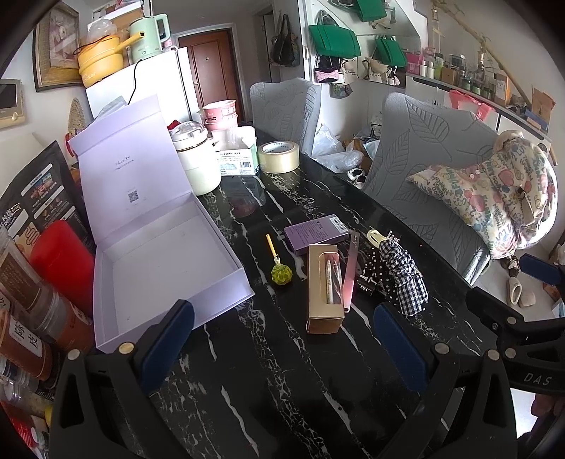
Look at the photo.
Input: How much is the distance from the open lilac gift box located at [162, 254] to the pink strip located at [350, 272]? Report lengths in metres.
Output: About 0.307 m apart.
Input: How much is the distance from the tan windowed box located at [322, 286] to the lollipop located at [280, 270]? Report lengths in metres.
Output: About 0.063 m apart.
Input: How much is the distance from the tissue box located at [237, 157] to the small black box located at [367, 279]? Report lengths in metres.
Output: About 0.392 m apart.
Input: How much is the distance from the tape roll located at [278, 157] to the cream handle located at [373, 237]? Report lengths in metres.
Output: About 0.291 m apart.
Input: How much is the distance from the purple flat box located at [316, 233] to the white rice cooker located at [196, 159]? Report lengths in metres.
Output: About 0.285 m apart.
